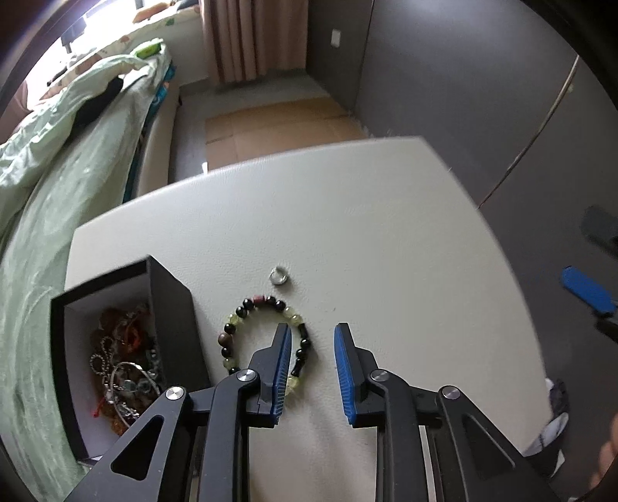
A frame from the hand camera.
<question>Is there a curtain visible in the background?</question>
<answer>Yes, a curtain hangs near the top of the photo.</answer>
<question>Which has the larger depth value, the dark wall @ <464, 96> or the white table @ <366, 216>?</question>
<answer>dark wall</answer>
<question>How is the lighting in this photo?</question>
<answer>It is lit by soft indoor light, with a bright area at the top left.</answer>
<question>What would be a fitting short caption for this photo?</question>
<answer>Gripper reaching toward a beaded bracelet</answer>
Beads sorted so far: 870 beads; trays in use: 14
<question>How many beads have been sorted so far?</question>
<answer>870 beads</answer>
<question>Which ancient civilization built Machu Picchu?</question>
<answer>Machu Picchu was built by the Inca.</answer>
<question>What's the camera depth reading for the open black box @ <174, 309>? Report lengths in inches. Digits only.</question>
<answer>5</answer>
